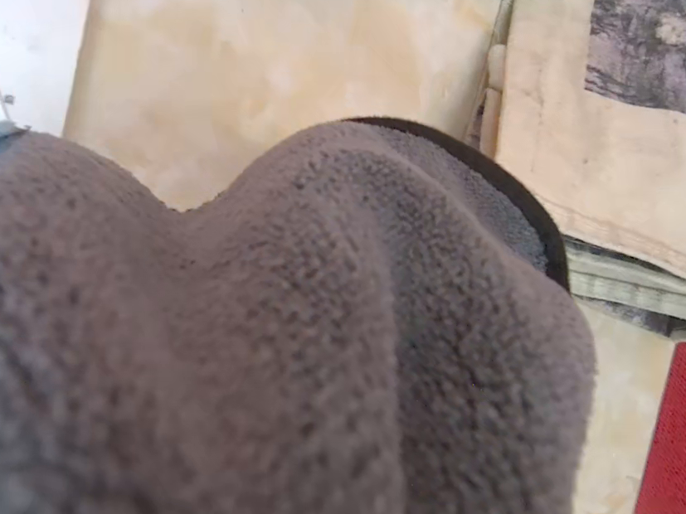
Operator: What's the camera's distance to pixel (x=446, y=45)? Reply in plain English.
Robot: Approximately 36 cm.
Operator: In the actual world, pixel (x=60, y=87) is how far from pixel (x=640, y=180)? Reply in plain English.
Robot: It comes to 34 cm.
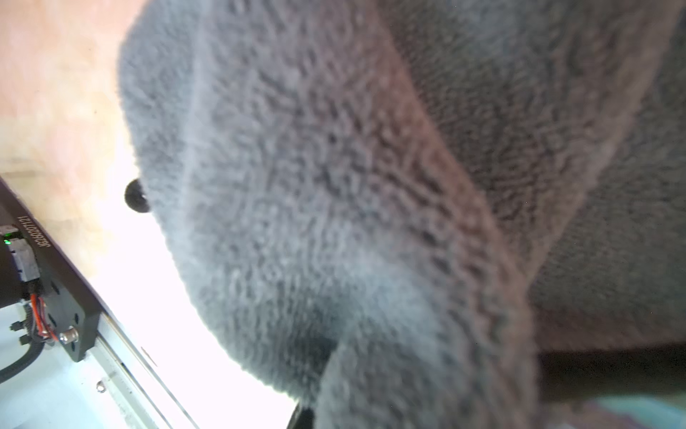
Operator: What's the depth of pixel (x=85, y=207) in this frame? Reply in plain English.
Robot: The camera is 18 cm from pixel (x=85, y=207).
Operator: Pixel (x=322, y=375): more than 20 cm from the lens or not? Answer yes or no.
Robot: No
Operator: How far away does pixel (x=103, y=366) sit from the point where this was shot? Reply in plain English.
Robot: Roughly 21 cm.
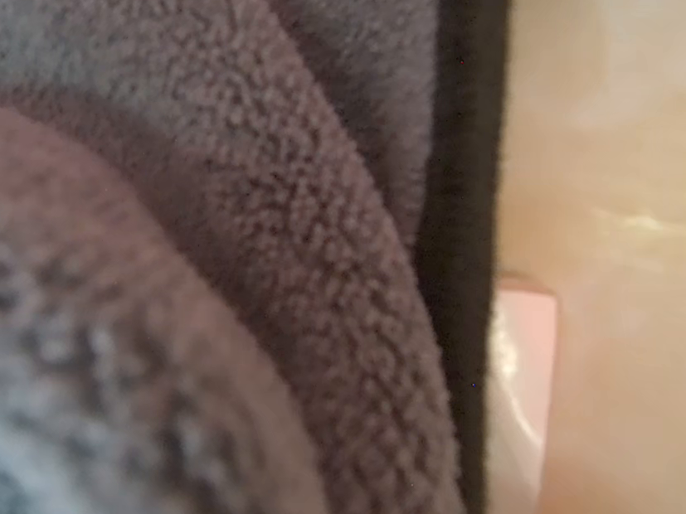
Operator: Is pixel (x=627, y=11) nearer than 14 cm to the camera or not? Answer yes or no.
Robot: Yes
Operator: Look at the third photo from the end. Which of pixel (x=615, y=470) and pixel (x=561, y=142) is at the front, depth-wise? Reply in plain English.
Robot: Looks like pixel (x=561, y=142).
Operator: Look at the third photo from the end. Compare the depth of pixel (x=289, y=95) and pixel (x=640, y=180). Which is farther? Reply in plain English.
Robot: Pixel (x=640, y=180), by depth.
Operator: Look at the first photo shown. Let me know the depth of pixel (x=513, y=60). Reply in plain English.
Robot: It's roughly 36 cm from the lens.
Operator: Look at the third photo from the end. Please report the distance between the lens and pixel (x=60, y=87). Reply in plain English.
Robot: It's 24 cm away.
